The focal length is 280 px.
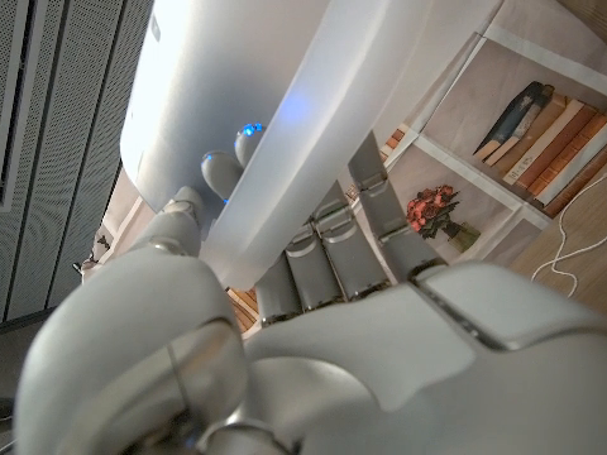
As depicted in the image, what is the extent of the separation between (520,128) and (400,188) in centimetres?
18.1

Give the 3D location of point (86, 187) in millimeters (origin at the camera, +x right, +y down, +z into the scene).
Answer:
(-1107, -186, 1339)

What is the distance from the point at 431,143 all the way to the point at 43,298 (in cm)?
198.9

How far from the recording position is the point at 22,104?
98.8cm

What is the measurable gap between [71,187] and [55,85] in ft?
1.438

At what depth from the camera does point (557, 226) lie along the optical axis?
0.420 meters

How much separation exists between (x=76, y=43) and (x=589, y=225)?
1557 millimetres

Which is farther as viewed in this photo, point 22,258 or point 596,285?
point 22,258

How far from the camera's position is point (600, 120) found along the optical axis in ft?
1.409

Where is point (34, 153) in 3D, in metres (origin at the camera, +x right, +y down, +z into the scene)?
(-1.133, -0.286, 1.089)

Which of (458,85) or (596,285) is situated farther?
(458,85)

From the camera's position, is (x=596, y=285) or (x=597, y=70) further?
(x=597, y=70)

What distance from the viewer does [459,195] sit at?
0.489 metres

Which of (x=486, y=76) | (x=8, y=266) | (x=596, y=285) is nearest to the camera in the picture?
(x=596, y=285)

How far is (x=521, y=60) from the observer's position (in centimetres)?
45.7

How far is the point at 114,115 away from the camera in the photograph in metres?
1.276

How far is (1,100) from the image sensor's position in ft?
3.065

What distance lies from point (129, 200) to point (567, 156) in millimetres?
911

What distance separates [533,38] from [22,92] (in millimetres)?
1500

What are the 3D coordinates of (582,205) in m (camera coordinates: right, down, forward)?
(0.359, -0.026, 0.402)

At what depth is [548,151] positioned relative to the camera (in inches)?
17.68

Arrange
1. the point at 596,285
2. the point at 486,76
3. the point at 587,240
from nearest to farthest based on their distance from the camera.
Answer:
the point at 596,285
the point at 587,240
the point at 486,76

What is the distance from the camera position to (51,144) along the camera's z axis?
44.38 inches
